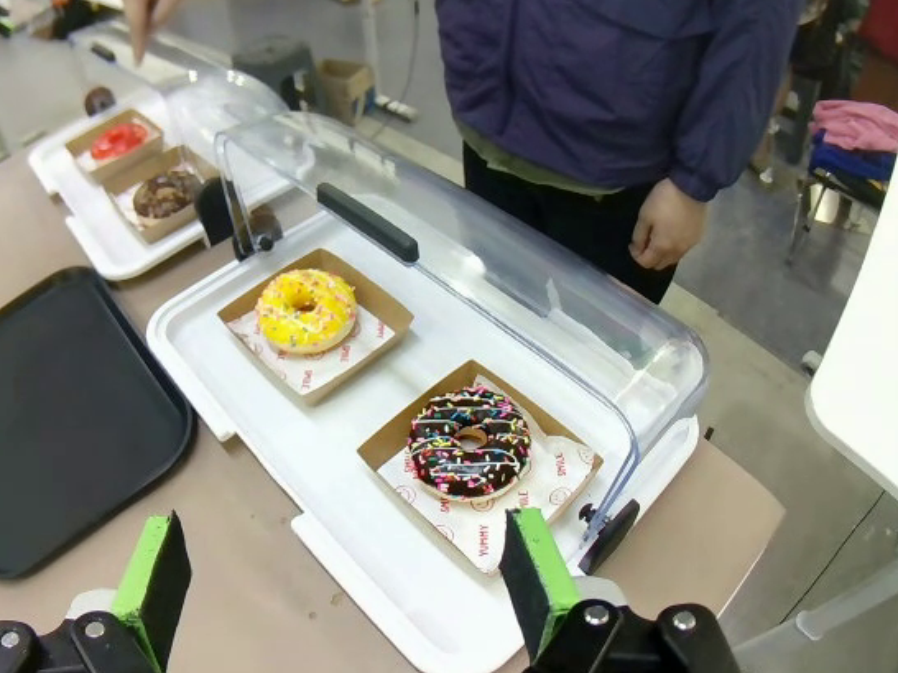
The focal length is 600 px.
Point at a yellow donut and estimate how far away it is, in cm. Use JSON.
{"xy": [306, 308], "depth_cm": 55.7}
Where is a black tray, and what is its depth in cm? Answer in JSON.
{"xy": [58, 418], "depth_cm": 52.9}
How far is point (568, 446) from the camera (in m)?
0.44
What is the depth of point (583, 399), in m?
0.49
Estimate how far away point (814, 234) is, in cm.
173.7
